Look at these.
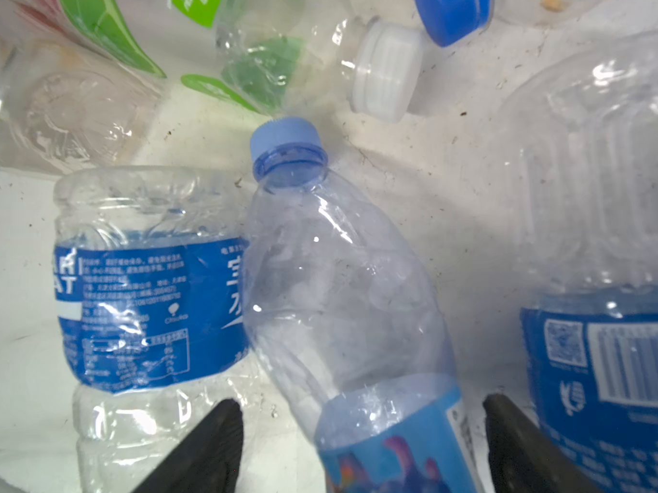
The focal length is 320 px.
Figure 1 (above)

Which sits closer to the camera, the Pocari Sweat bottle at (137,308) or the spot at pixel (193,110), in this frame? Pocari Sweat bottle at (137,308)
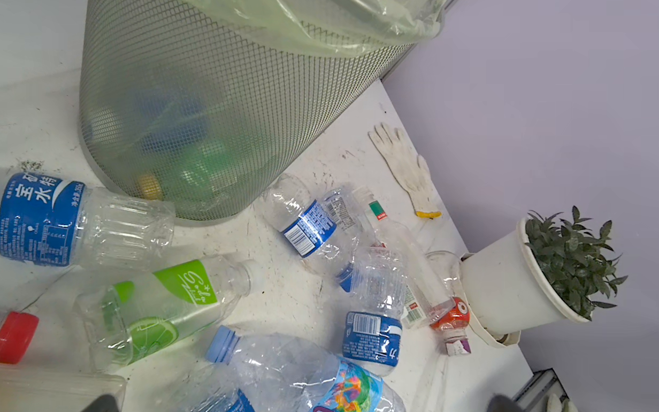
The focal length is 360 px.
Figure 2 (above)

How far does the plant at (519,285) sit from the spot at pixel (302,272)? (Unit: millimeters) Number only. 340
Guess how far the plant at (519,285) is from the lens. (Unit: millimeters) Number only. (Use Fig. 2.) 562
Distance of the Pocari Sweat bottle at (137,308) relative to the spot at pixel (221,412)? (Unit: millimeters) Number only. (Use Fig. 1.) 48
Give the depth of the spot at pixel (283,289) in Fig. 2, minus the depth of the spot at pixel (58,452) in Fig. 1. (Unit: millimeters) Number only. 226
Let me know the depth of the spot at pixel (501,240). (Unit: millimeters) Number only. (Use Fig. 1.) 136
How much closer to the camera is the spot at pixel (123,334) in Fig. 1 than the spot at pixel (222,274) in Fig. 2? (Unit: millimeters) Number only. 200
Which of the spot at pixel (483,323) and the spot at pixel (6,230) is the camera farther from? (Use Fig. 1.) spot at pixel (6,230)
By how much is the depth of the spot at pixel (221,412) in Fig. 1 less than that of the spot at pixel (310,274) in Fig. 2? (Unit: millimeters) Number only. 366
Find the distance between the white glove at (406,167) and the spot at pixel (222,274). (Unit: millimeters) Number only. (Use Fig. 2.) 509
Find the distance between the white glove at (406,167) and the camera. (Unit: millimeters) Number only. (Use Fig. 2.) 743
